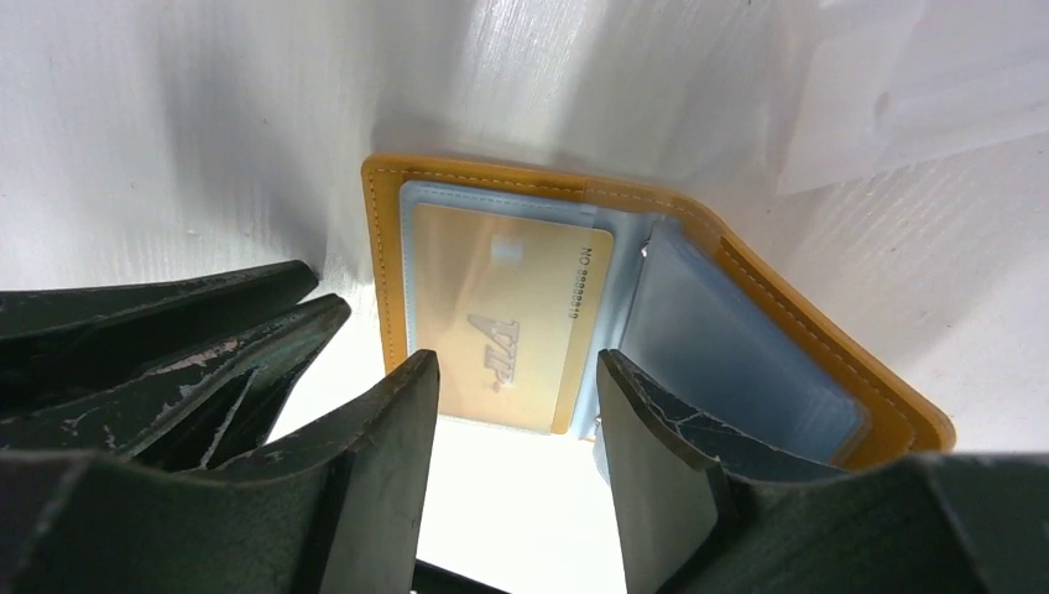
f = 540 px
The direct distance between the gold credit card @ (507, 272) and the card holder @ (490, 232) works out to 1.4cm.
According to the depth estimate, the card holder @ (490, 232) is 14.4cm from the camera.
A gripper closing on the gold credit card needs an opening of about 5.6cm.
